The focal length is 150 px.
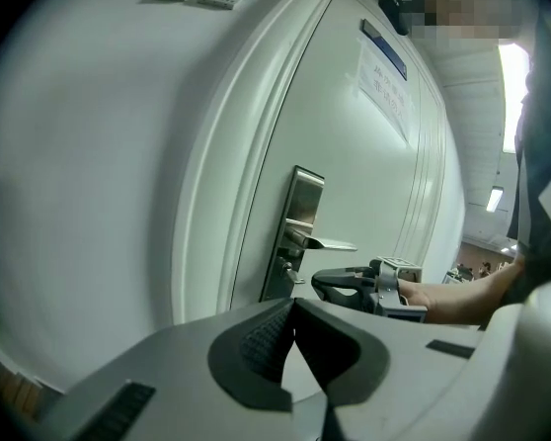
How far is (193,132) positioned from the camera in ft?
0.606

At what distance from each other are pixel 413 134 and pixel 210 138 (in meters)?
0.695

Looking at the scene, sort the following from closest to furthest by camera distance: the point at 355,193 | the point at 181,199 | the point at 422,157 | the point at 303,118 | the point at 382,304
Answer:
the point at 382,304 → the point at 181,199 → the point at 303,118 → the point at 355,193 → the point at 422,157

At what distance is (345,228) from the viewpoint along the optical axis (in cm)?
34.8

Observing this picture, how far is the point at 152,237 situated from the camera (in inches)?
7.85

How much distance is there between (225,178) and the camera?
218mm

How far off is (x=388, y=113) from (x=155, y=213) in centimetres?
62.8

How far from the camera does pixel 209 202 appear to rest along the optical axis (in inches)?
8.36

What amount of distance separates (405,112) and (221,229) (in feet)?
2.312

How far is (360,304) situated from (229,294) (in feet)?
0.794

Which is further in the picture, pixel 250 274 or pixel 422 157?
pixel 422 157

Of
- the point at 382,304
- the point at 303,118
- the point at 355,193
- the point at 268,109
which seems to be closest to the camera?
the point at 382,304

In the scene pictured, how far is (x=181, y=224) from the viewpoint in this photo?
0.199 meters

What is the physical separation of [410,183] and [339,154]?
0.399 m

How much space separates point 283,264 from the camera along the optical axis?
290 mm

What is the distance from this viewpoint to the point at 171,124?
0.179 m

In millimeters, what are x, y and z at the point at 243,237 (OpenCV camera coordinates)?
(-57, 31, 263)

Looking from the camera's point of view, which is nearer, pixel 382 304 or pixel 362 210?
pixel 382 304

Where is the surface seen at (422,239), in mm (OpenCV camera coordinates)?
(791, 97, 588)

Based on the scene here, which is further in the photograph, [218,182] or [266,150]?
[266,150]

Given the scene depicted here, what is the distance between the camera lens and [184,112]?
7.09 inches

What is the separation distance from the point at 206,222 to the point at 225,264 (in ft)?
0.274

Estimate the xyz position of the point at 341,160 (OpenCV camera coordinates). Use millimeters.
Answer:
(144, -136, 303)
